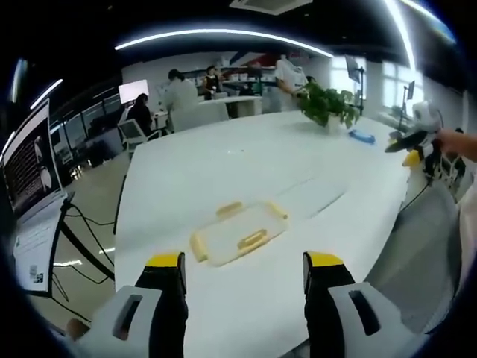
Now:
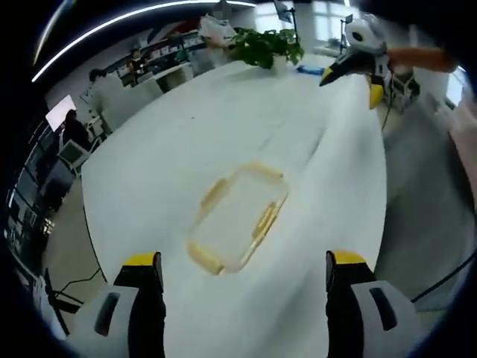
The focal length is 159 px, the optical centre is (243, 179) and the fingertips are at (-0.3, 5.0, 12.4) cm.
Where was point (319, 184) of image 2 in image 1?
[313, 234]
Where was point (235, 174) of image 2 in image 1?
[251, 205]
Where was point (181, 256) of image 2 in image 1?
[183, 242]
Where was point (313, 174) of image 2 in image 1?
[312, 225]
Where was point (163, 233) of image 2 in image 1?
[177, 223]
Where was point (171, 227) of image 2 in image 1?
[186, 220]
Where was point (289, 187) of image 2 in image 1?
[287, 227]
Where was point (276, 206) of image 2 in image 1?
[267, 234]
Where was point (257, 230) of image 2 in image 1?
[243, 244]
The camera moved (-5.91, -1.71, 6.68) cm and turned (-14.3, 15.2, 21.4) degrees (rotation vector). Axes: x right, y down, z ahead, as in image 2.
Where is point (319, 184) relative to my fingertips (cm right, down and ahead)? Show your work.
In image 1: (313, 234)
Lens distortion: too large to triangulate
Depth ~ 26.2 cm
Right of the camera ~ 13.6 cm
Down from the camera ~ 0.9 cm
Offset = (right, down, depth) - fingertips = (13.6, 0.9, 26.2) - (-0.3, 5.0, 12.4) = (13.9, -4.1, 13.8) cm
Between the fingers? no
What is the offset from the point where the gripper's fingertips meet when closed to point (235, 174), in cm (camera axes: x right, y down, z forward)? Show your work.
In image 1: (251, 205)
Lens distortion: small
Without the rotation = (251, 205) rotated by (14.3, -15.2, -21.4) degrees = (211, 169)
Disparity in x = 211 - 235 = -24 px
Pixels from centre = 211 - 243 = -32 px
Depth = (focal length * move right - pixels from centre * move ahead) / disparity = (159 * (-5.91) - (-32) * 6.68) / (-24) = (-939.69 - (-213.76)) / (-24) = -725.93 / (-24) = 30.2 cm
Right of the camera = (x - centre x) * depth / focal length = (235 - 243) * 30.2 / 159 = -1.5 cm
Down from the camera = (y - centre y) * depth / focal length = (174 - 179) * 30.2 / 159 = -0.9 cm
Offset = (right, down, depth) - fingertips = (-1.5, -0.9, 30.2) - (-0.3, 5.0, 12.4) = (-1.2, -5.9, 17.8) cm
Between the fingers? no
